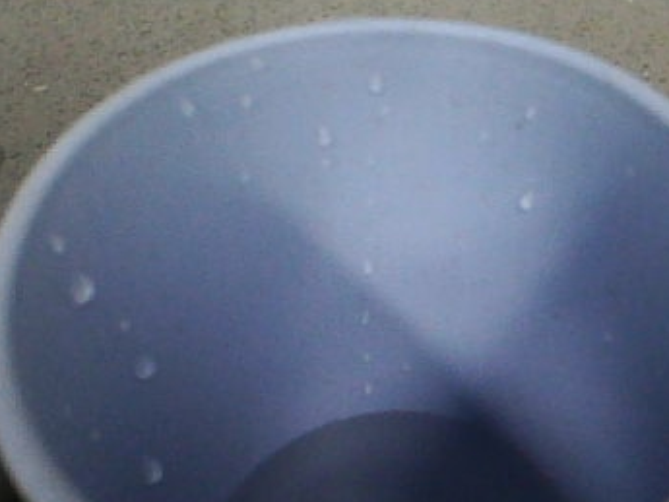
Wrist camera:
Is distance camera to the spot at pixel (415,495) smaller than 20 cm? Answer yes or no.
yes
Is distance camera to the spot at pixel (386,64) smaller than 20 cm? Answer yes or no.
yes
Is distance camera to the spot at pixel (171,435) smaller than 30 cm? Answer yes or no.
yes
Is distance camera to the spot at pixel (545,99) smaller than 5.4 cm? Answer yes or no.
no
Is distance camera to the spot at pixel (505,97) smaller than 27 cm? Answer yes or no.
yes
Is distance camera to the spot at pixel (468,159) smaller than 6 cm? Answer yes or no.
no
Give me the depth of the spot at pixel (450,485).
14.4 cm
